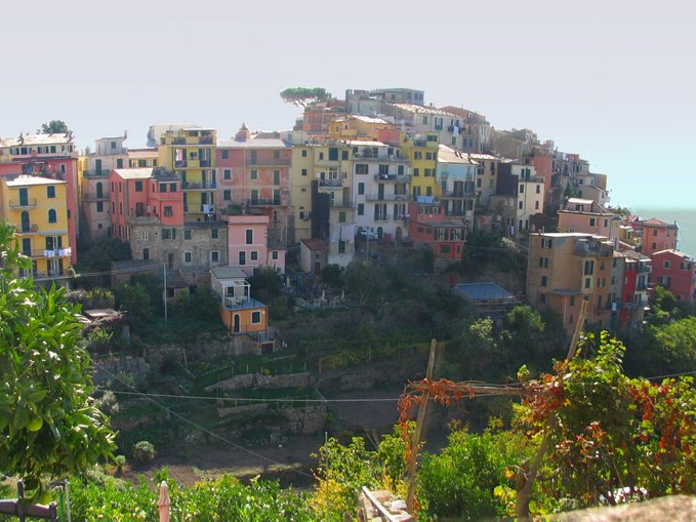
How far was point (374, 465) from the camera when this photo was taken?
19.9 meters

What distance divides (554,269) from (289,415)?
722 inches

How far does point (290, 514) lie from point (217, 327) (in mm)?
22912

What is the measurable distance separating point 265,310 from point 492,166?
2348cm

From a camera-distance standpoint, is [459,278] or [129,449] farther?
[459,278]

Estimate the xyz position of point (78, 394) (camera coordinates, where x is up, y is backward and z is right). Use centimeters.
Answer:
(-113, -643, -229)

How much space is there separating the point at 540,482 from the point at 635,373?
3258 centimetres

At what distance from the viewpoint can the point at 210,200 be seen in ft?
138

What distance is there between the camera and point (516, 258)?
4634 centimetres

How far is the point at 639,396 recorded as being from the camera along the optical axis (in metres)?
8.98

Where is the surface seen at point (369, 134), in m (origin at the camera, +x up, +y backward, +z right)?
(8.41, -51.03, 1.43)

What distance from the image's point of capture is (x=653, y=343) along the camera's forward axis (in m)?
41.3

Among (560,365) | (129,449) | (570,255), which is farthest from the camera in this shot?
(570,255)

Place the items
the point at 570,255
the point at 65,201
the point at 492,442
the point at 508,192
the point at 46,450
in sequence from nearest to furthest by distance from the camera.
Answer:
the point at 46,450 → the point at 492,442 → the point at 65,201 → the point at 570,255 → the point at 508,192

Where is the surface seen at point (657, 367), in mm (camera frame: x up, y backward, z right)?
(-5587, -40550, 16214)

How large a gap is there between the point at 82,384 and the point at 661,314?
146ft

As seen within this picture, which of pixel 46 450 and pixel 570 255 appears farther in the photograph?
pixel 570 255

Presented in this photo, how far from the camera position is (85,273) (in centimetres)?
3671

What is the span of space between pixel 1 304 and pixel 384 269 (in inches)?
1425

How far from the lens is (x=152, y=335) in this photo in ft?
111

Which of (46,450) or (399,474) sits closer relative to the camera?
(46,450)

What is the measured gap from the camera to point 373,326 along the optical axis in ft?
127

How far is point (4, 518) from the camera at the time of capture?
27.6 feet
